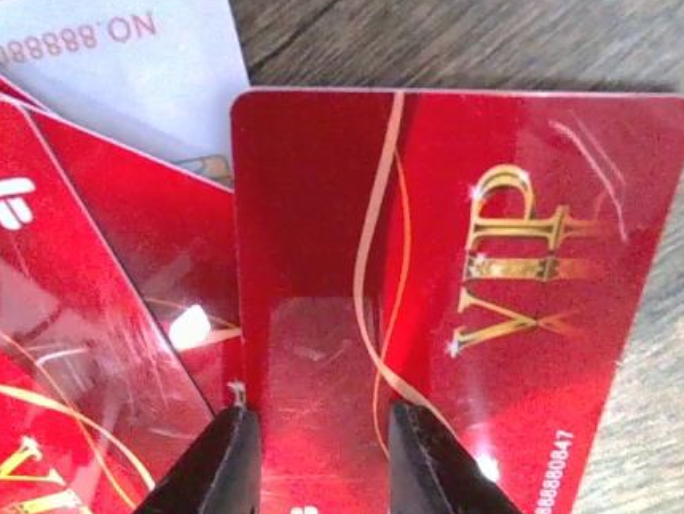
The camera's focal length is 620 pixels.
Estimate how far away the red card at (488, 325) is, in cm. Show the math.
Real size ≈ 5.3 cm
Edge pixels: (244, 325), (628, 325)
Size in the image = 628 − 244 = 384 px
Distance from the camera = focal length × real size ÷ size in the image = 620 × 5.3 ÷ 384 = 8.6 cm
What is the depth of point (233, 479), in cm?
7.5
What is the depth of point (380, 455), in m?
0.096
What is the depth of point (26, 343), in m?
0.088
